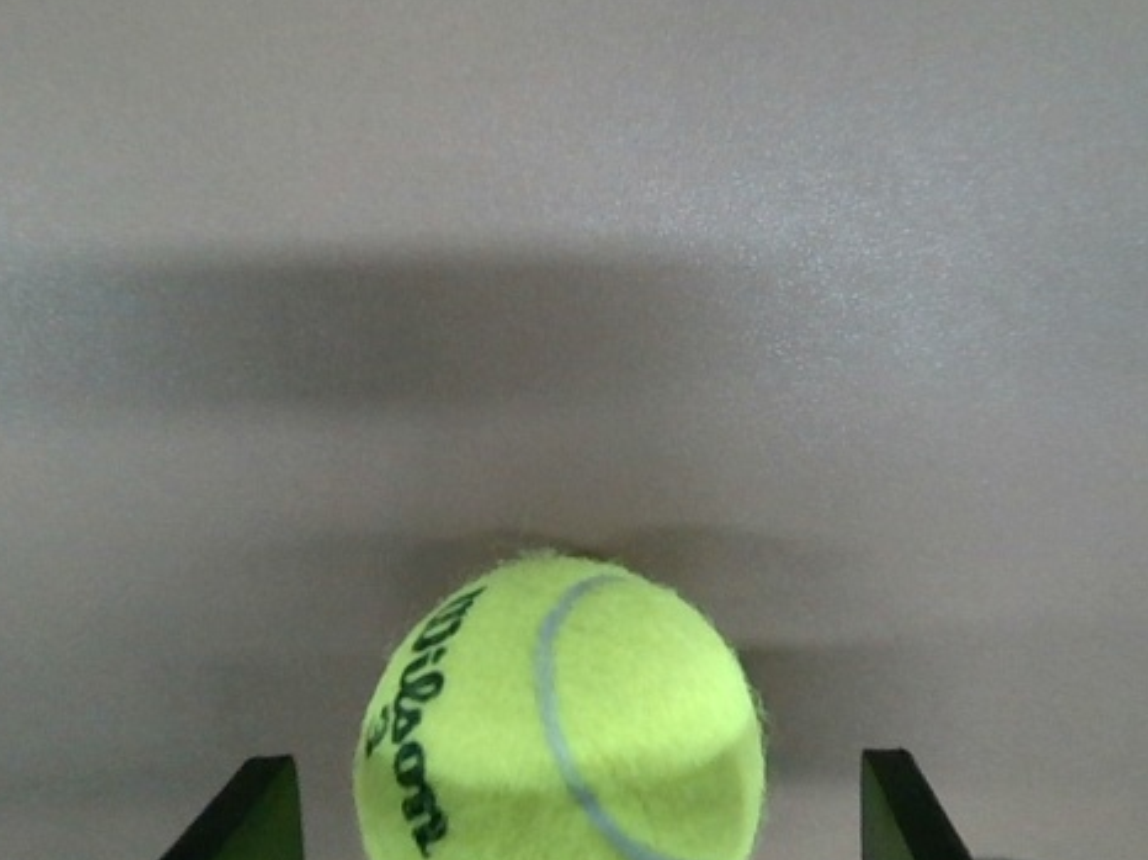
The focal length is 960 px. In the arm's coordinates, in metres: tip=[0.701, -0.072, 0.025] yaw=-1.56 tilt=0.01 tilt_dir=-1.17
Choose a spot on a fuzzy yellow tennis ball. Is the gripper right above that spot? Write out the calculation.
Fuzzy yellow tennis ball: pixel (557, 762)
Where the gripper would land: (580, 769)
Offset right in the picture: about -0.001 m
Offset up in the picture: about 0.014 m
Picture right, in the arm's axes = (cos(yaw), sin(yaw)) = (cos(-1.56), sin(-1.56)) = (0.011, -1.000)
Picture up, in the arm's axes = (-sin(yaw), cos(yaw)) = (1.000, 0.011)
Move = offset right * picture right + offset up * picture up = -0.001 * (0.011, -1.000) + 0.014 * (1.000, 0.011) = (0.014, 0.001) m
Goal = tip + move = (0.701, -0.072) + (0.014, 0.001) = (0.715, -0.071) m
Length of the move = sqrt(0.014^2 + 0.001^2) = 0.014 m
Lined up (within 0.02 m)? 0.014 < 0.02, so yes
